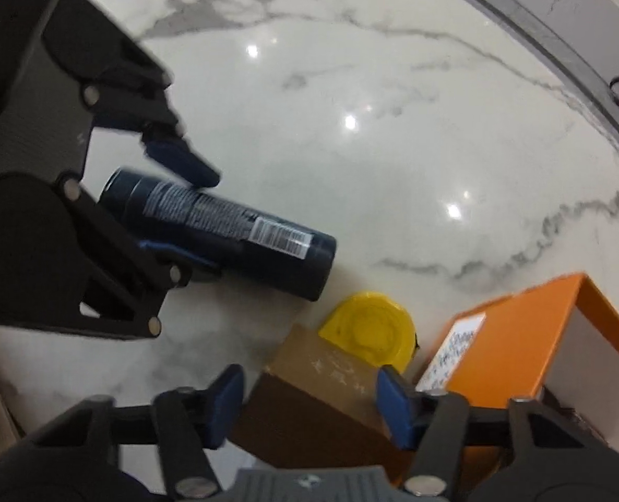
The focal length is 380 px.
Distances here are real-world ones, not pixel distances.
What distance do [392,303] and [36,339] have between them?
9.26 inches

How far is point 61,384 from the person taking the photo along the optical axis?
209mm

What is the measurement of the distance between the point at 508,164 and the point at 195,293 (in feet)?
0.718

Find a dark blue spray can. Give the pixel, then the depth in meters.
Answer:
[235, 223], 0.195 meters

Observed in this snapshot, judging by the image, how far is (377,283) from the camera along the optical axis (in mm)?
220

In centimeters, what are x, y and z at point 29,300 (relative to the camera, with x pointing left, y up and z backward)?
(8.3, -1.3, -9.3)

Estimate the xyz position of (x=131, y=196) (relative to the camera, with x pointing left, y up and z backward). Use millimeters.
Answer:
(95, 31, -195)

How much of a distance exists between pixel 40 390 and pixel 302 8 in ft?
1.162

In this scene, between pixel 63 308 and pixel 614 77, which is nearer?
pixel 63 308

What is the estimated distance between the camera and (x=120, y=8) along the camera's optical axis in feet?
0.998

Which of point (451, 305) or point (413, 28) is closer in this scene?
point (451, 305)

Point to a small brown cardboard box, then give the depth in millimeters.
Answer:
(319, 400), 116 millimeters

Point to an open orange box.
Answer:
[517,338]

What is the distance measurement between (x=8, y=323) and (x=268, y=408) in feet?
0.282

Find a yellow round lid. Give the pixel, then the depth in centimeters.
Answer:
(371, 335), 19.2 centimeters

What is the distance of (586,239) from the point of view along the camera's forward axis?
0.727 ft

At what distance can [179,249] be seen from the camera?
18.8cm

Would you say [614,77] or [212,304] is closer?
[212,304]

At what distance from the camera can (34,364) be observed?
21.3cm

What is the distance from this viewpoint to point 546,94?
0.255m

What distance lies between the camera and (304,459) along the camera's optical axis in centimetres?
11.8
